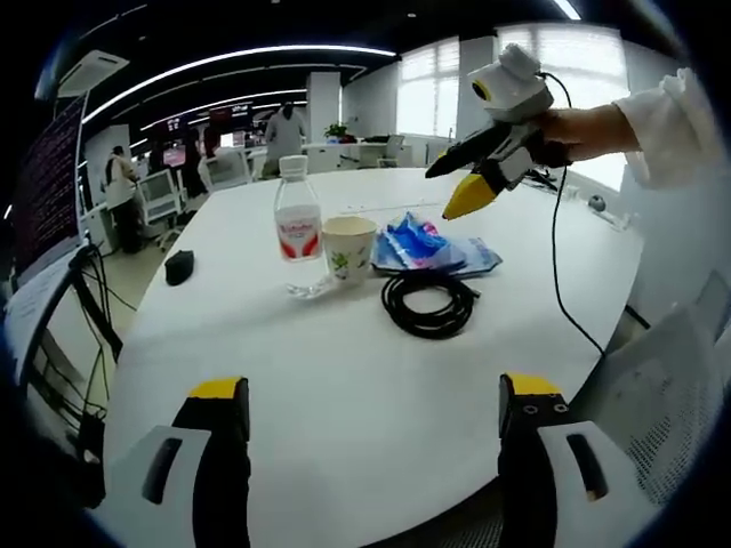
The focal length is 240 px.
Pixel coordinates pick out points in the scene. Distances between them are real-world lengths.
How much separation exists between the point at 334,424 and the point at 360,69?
21.832 feet

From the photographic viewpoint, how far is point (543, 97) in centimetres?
14.1

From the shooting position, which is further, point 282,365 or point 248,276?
point 248,276

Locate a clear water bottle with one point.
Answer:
[298,225]

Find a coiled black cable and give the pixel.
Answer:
(426, 303)

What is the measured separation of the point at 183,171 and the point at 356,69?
4672 millimetres

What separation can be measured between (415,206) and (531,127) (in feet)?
1.562

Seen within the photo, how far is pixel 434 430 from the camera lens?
0.168m

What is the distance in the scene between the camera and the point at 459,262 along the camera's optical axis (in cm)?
36.7

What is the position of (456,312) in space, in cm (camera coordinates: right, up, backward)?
(10.0, -4.8, -28.0)

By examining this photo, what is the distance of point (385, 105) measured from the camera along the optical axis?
442.7cm

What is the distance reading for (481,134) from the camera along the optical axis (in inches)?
8.41

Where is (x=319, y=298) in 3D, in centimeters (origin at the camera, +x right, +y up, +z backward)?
(-7.2, -3.4, -31.1)

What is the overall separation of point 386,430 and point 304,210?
229 mm

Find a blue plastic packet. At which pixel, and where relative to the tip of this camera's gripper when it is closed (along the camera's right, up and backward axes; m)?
[432, 248], offset (0.092, 0.088, -0.239)

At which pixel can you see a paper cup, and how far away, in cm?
(347,248), 29.4 cm

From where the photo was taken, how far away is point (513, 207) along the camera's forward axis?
2.398 ft

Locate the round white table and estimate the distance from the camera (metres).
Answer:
(343, 377), 0.214 metres

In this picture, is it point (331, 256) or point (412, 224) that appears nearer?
point (331, 256)

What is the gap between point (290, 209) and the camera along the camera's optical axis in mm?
240

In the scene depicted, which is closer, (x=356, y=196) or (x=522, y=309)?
(x=522, y=309)

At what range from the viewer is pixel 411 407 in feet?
0.620

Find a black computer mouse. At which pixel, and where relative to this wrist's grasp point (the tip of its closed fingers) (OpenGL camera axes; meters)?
(179,265), offset (-0.338, 0.063, -0.199)
